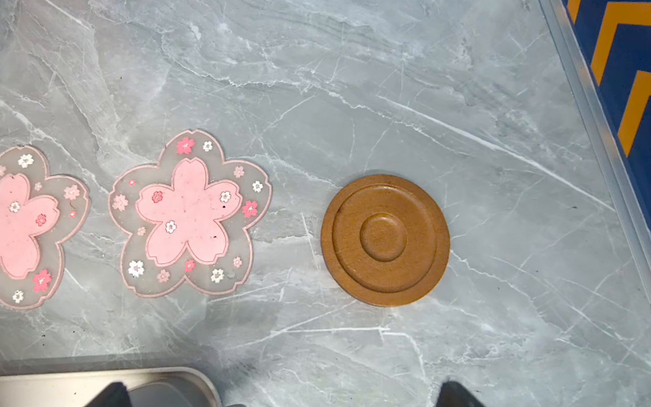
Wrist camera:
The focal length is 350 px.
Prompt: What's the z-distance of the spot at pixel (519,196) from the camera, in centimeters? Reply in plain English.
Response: Roughly 34.3cm from the viewpoint.

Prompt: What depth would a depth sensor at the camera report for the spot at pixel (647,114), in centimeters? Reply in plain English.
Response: About 38.9cm from the camera.

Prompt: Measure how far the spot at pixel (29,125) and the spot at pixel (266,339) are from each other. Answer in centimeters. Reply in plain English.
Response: My estimate is 31.9cm.

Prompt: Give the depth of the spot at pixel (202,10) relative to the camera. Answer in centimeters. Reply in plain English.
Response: That's 38.0cm.

